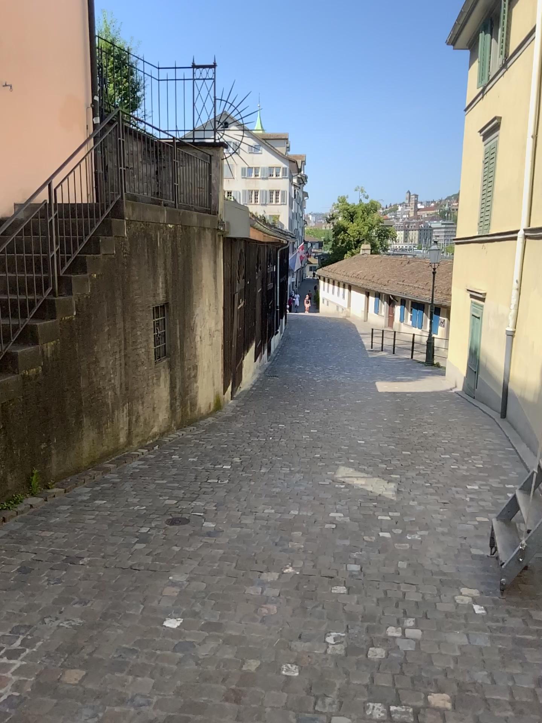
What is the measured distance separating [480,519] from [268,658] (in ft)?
7.98

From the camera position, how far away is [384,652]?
2.66m

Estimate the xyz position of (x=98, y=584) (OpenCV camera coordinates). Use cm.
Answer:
(-95, 123, 329)

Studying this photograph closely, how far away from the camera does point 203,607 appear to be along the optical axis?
3.05 meters

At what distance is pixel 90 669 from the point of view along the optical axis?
250 centimetres

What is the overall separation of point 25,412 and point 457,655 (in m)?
3.58

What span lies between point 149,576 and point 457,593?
5.58 ft

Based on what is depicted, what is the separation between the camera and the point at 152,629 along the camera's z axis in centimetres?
282

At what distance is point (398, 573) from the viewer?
3492 mm

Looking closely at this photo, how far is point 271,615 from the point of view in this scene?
9.74ft

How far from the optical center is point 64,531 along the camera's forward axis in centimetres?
410

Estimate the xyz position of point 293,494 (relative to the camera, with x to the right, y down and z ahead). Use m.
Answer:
(0.18, 1.12, 5.00)

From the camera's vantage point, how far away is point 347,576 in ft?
11.3

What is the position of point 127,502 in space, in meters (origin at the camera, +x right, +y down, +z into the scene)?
(-1.15, 1.13, 4.76)

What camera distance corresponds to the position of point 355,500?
15.9ft
